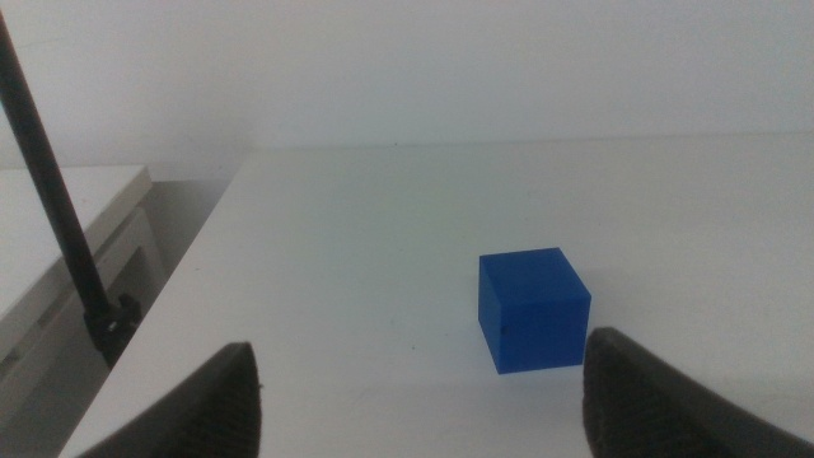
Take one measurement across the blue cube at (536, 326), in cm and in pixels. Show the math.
Real span: about 6.9 cm
Edges: (528, 251), (541, 369)
Span in the image = sqrt((541 - 528)^2 + (369 - 251)^2) = 119 px
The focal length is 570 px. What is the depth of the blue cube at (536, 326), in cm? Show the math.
Depth = focal length * real span / span in the image = 570 * 6.9 / 119 = 33.1 cm
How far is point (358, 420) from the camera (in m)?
0.312
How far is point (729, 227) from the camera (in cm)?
45.8
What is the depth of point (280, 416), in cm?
31.8
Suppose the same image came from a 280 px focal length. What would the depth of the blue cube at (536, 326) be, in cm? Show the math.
Depth = focal length * real span / span in the image = 280 * 6.9 / 119 = 16.2 cm
